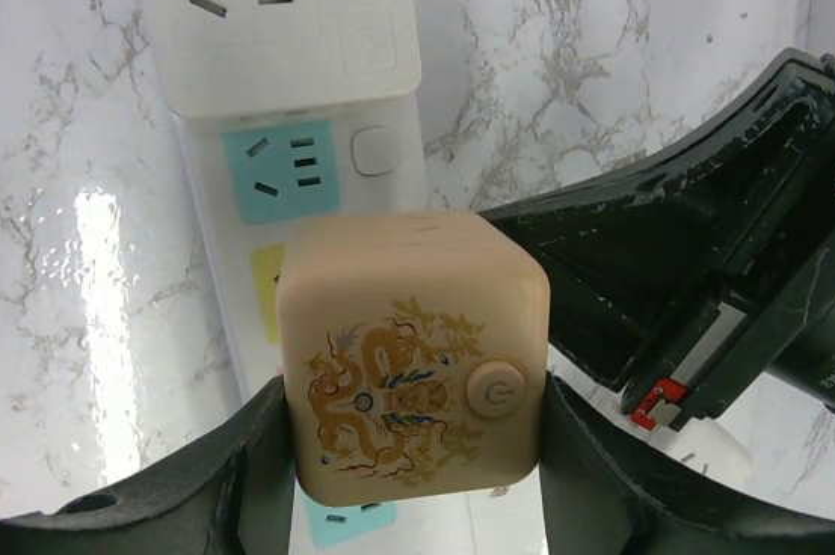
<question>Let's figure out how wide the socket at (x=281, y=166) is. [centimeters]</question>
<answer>For the socket at (x=281, y=166), the width is 3.4 centimetres.</answer>
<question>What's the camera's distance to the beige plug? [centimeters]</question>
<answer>In this image, the depth of the beige plug is roughly 11.7 centimetres.</answer>
